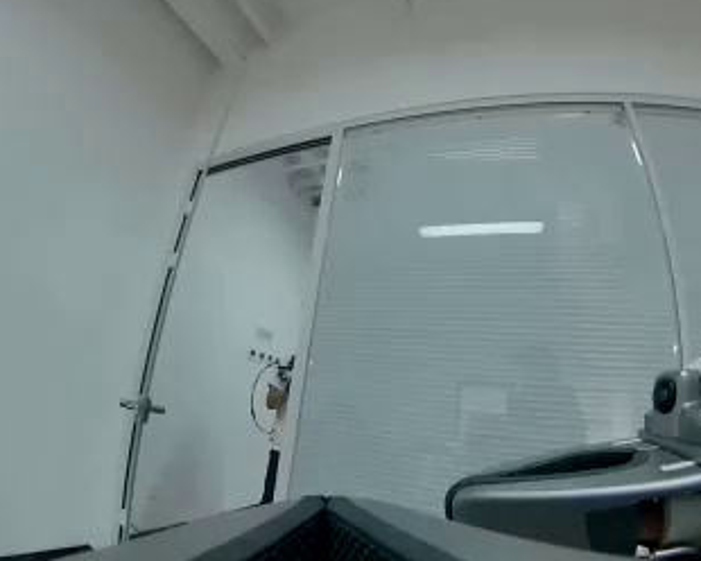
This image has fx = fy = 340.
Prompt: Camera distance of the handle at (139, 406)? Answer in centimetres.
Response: 73.6 cm.

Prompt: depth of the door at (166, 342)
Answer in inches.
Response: It's roughly 58.4 in from the lens.

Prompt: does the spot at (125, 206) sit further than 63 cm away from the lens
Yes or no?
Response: Yes.

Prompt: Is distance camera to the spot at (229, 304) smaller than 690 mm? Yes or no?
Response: No.

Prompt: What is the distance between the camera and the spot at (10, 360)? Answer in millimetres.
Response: Depth: 966 mm.

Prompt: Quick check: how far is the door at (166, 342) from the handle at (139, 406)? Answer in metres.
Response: Around 0.823 m.

